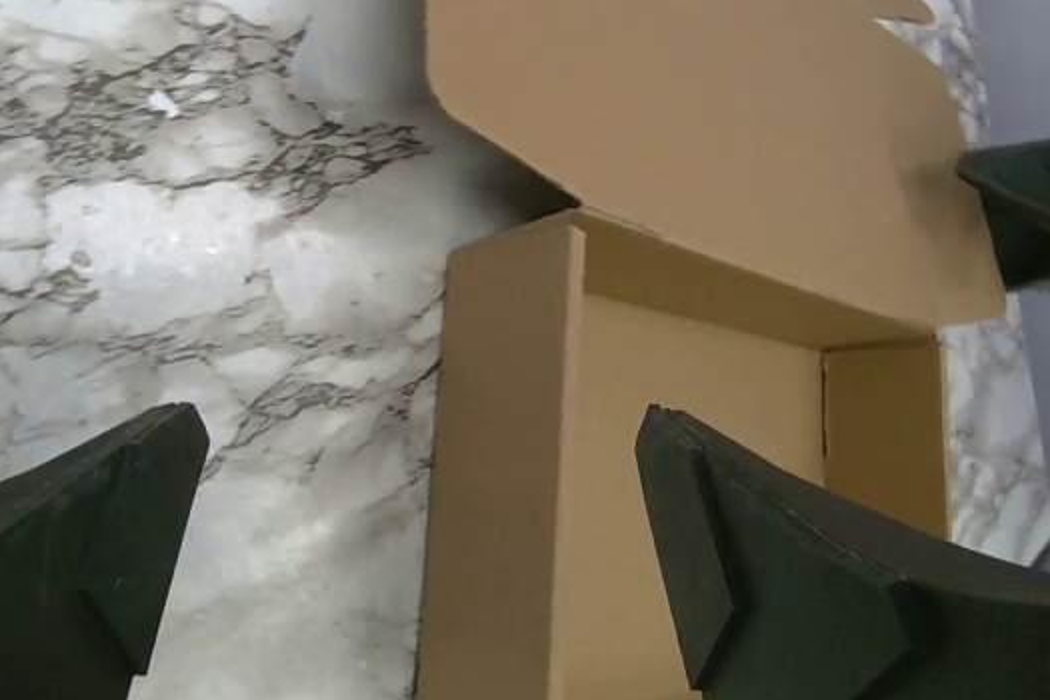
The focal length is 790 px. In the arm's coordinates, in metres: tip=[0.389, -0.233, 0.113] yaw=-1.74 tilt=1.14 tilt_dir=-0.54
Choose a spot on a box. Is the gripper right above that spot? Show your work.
Box: pixel (643, 27)
Going straight down, the gripper lands at: (222, 429)
Error right in the image ≈ 0.125 m
Error up in the image ≈ 0.142 m
Image right, in the arm's axes = (cos(yaw), sin(yaw)) = (cos(-1.74), sin(-1.74)) = (-0.168, -0.986)
Image up, in the arm's axes = (-sin(yaw), cos(yaw)) = (0.986, -0.168)
Move = error right × image right + error up × image up = 0.125 × (-0.168, -0.986) + 0.142 × (0.986, -0.168) = (0.119, -0.147) m
Goal = tip + move = (0.389, -0.233) + (0.119, -0.147) = (0.508, -0.380) m
Distance to move = √(0.119² + (-0.147)²) = 0.189 m
Lined up (within 0.02 m)? 0.189 ≥ 0.02, so no
